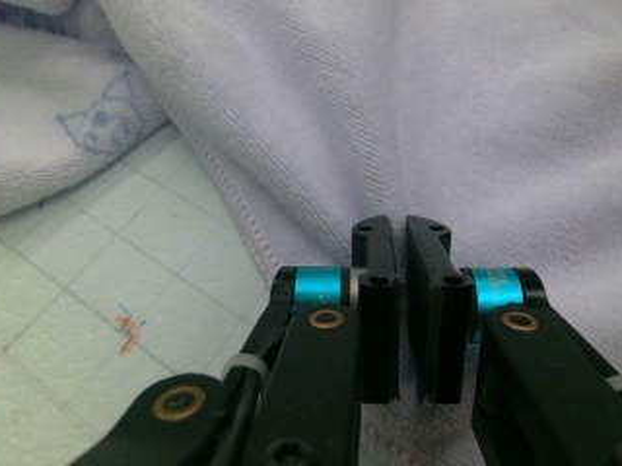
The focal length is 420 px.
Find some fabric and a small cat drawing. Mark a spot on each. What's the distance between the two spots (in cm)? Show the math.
Fabric: pixel (549, 123), depth ≈ 12.4 cm
Small cat drawing: pixel (105, 129), depth ≈ 13.6 cm
Gap across the image ≈ 13.8 cm
Depth gap = 13.6 - 12.4 = 1.2 cm
Total distance = √(gap across the image² + depth gap²) = √(13.8² + 1.2²) = 13.9 cm
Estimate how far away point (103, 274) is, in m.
0.12
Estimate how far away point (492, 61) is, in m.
0.14
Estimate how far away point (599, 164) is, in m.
0.12
